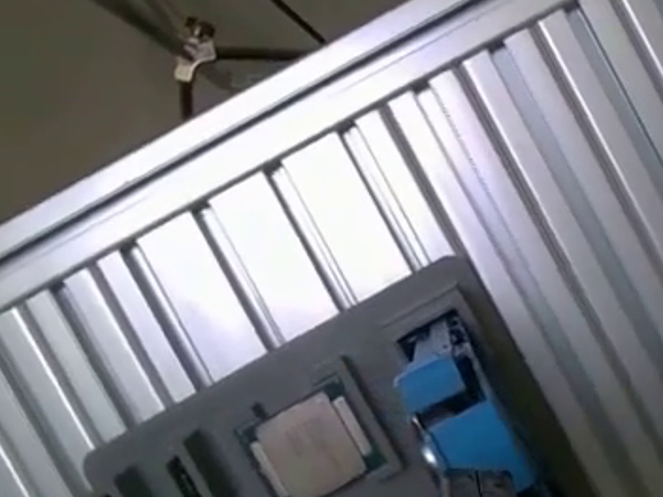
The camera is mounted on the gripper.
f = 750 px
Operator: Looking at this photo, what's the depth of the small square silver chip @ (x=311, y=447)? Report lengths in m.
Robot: about 0.334 meters
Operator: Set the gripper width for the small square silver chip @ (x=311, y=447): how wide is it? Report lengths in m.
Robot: about 0.042 meters
